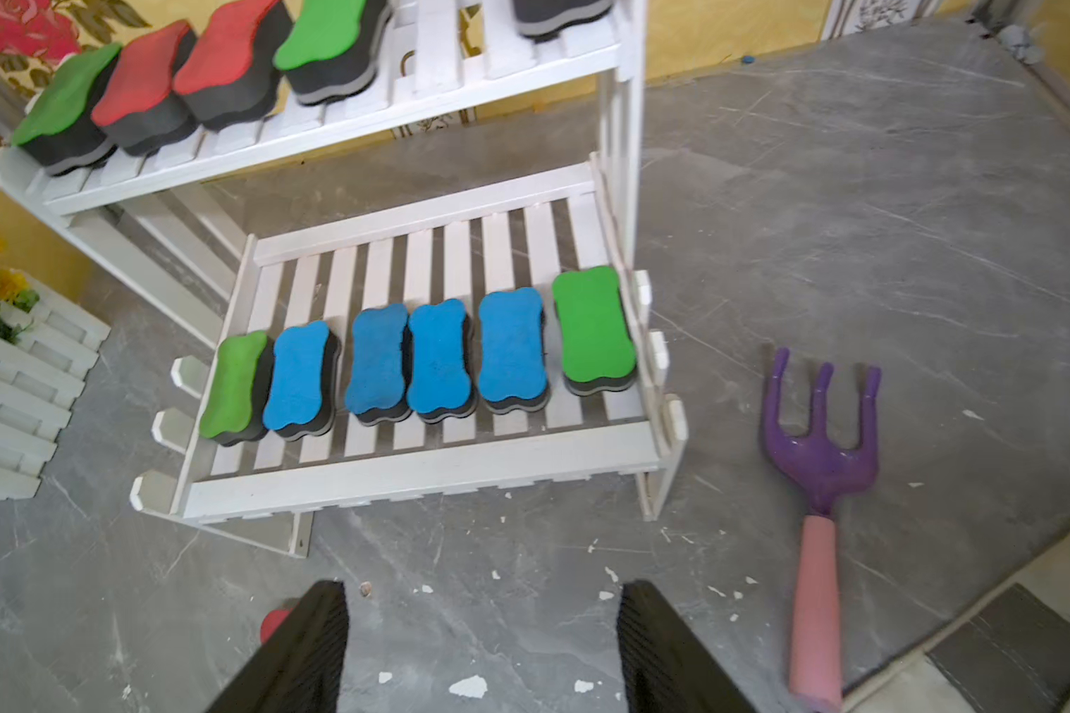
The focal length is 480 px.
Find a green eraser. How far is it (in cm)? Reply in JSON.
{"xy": [598, 354], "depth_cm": 25.8}
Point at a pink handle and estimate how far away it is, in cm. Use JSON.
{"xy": [814, 661], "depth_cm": 27.6}
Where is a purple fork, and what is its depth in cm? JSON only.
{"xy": [833, 470], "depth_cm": 33.4}
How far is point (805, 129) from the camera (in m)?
0.502
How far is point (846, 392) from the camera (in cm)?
36.4
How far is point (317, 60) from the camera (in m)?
0.192
